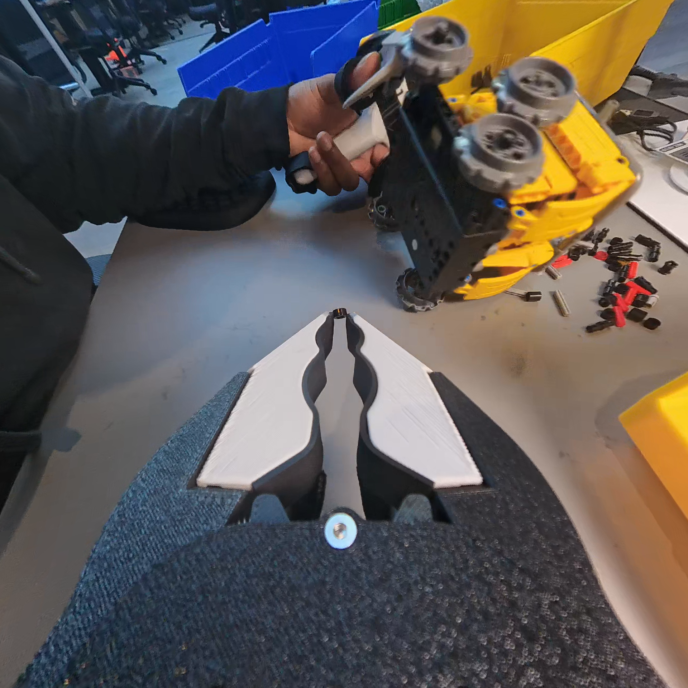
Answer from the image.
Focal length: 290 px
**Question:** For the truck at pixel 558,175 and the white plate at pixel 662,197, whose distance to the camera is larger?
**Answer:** white plate

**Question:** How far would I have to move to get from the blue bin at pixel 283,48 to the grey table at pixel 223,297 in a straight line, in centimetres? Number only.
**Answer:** 59.5

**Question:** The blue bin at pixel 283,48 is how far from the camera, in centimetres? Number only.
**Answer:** 55.8

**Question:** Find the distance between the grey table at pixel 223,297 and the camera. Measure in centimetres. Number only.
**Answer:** 28.0

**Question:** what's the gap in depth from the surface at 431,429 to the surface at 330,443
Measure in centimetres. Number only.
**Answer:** 11.2

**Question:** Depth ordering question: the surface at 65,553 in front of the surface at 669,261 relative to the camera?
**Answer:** Yes.

